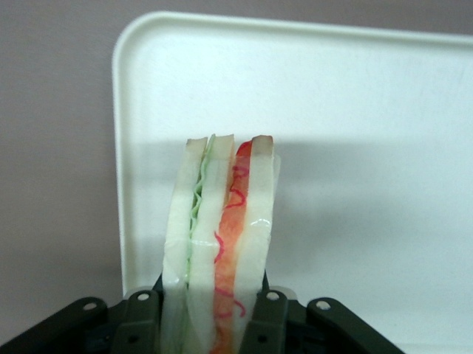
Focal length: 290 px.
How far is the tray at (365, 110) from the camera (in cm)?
21.4
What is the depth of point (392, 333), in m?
0.253
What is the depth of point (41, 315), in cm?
24.0
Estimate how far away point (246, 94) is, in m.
0.196
